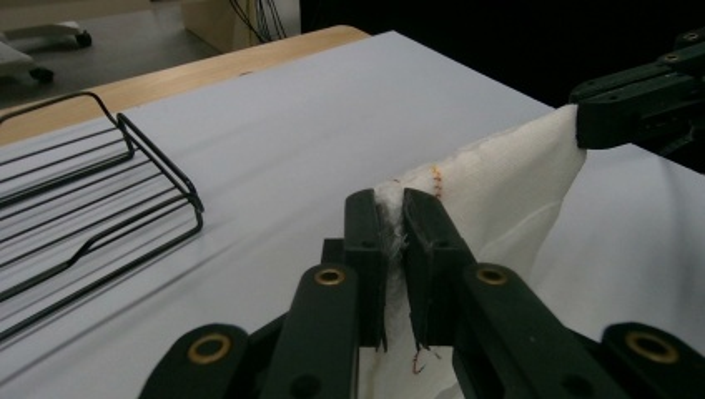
How far from the camera would you say the surface at [203, 290] is? Answer: About 23.3 cm from the camera.
Depth to the cloth at [506, 188], please. Answer: The cloth at [506, 188] sits about 12.7 cm away.
What's the distance from my viewpoint to the surface at [341, 78]? Answer: Roughly 45.3 cm.
